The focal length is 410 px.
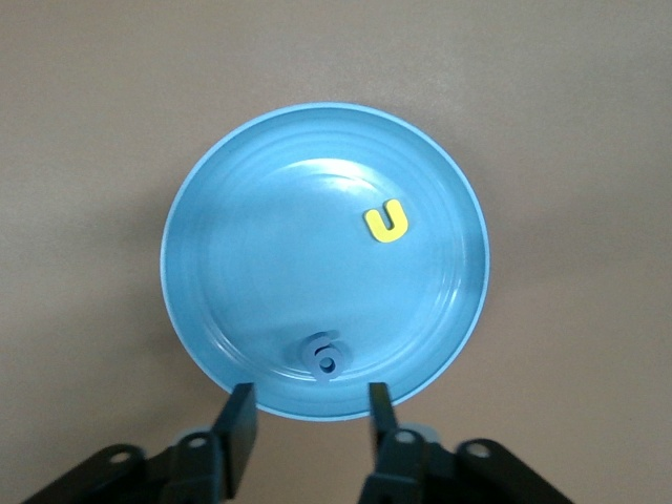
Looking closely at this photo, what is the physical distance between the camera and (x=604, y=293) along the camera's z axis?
0.287m

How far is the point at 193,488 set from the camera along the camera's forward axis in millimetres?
89

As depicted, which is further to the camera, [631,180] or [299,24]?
[631,180]

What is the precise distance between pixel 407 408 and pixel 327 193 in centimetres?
16.7

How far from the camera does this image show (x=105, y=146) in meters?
0.245

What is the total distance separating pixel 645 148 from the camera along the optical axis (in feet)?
0.876

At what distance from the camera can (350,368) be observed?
0.277 m

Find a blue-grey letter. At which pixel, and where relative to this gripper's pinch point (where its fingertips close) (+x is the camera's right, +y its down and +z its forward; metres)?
(320, 357), offset (-0.001, 0.009, 0.107)

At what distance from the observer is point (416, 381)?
0.266 m

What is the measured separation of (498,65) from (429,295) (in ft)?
0.495

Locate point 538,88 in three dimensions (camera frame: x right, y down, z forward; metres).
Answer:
(0.126, -0.104, 0.254)

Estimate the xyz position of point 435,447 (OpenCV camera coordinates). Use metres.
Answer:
(0.028, 0.057, 0.118)

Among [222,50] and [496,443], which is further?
[222,50]

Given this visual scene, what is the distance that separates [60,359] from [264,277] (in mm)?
150

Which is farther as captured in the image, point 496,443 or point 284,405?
point 284,405

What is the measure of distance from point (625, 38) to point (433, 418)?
11.13 inches

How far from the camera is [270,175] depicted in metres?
0.249

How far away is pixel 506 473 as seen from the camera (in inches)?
3.85
